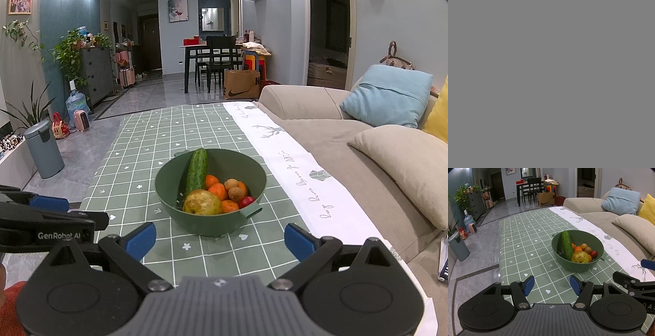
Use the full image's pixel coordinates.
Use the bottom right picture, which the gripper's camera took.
(1) The green bowl seen at [597, 240] and the red tomato seen at [593, 253]: distance? A rough figure will do.
Solution: It comes to 58mm.
(2) Depth to the yellowish pear seen at [579, 257], please. A rough figure will do.
Solution: I'd estimate 287mm.
(3) Straight-line distance, the cucumber seen at [567, 245] to the yellowish pear seen at [579, 257]? A rough figure will do.
Solution: Close to 87mm.
(4) Report the depth value at the red tomato seen at [593, 253]. A rough figure will do.
Solution: 349mm, roughly.
(5) How far away from the viewer does the cucumber seen at [567, 245] sit? A rough figure will do.
Solution: The camera is 358mm from the cucumber seen at [567, 245].
(6) Guess how far the green checked tablecloth seen at [525, 248] is from the lens. A rough figure will do.
Solution: Its depth is about 455mm.
(7) Depth reading at the green bowl seen at [597, 240]? A rough figure will do.
Solution: It's about 358mm away.
